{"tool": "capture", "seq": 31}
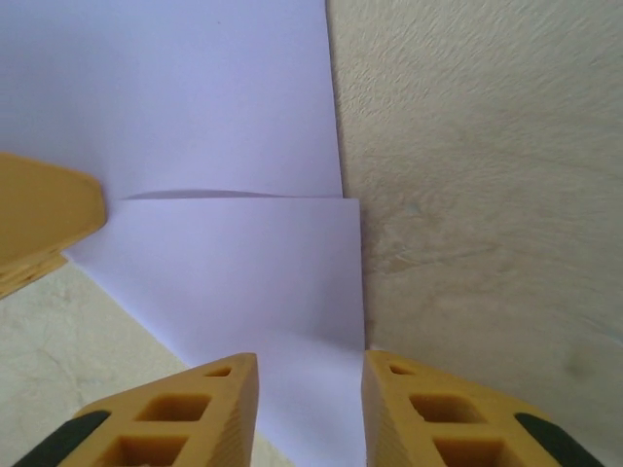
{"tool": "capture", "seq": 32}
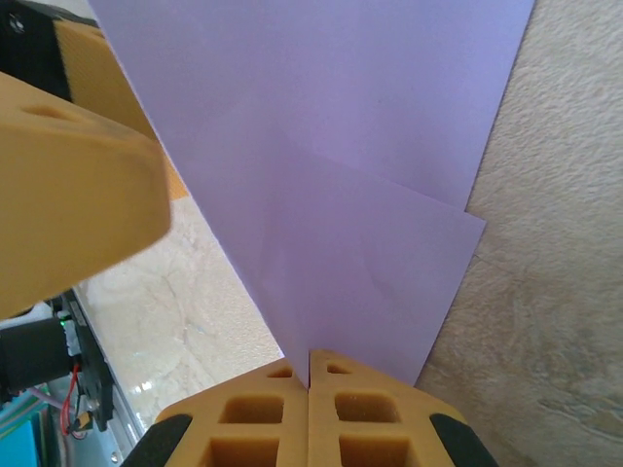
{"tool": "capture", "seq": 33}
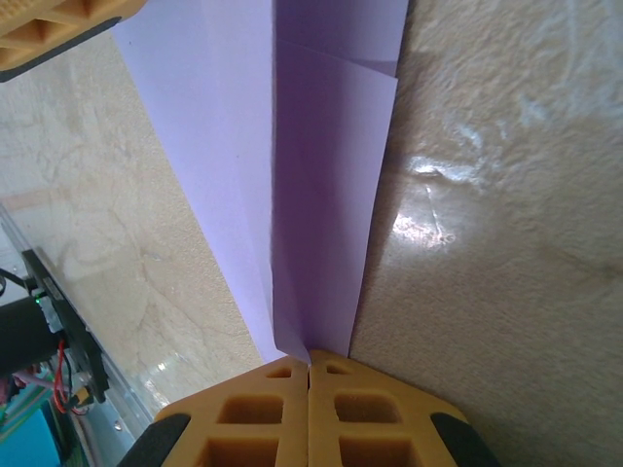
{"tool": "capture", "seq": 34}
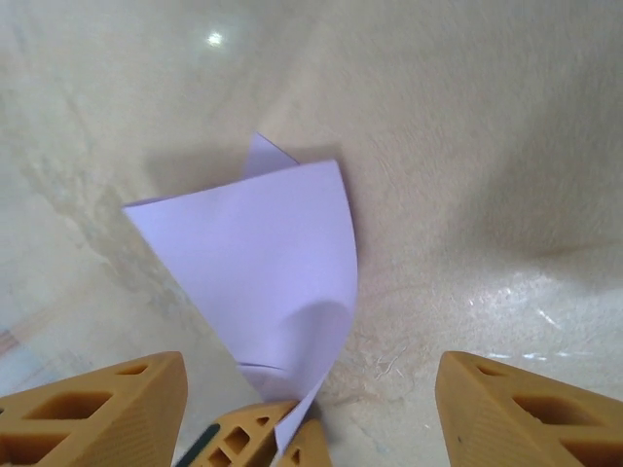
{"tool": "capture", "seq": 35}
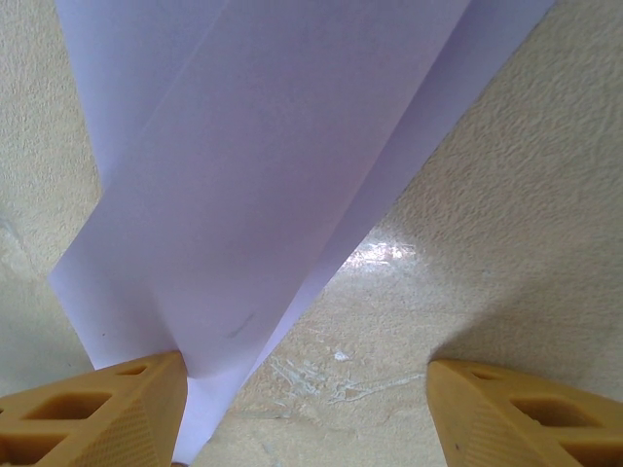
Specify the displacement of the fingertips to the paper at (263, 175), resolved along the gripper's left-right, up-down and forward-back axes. That's 0.3 inches to the left, 2.0 inches up and 0.1 inches back.
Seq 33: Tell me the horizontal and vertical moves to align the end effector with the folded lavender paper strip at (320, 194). Slide 0.1 inches to the right and 1.8 inches up.
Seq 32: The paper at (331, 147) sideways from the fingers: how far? For the paper at (331, 147): 0.2 inches to the right.
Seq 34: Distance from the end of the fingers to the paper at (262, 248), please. 2.6 inches from the fingertips.
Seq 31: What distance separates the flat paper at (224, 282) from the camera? The camera is 4.8 inches from the flat paper at (224, 282).
